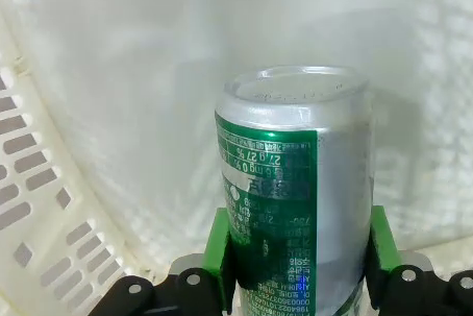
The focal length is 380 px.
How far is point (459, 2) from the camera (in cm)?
14.0
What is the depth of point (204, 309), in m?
0.088
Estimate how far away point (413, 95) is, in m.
0.163
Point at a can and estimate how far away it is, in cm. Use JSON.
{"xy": [295, 124], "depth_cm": 9.7}
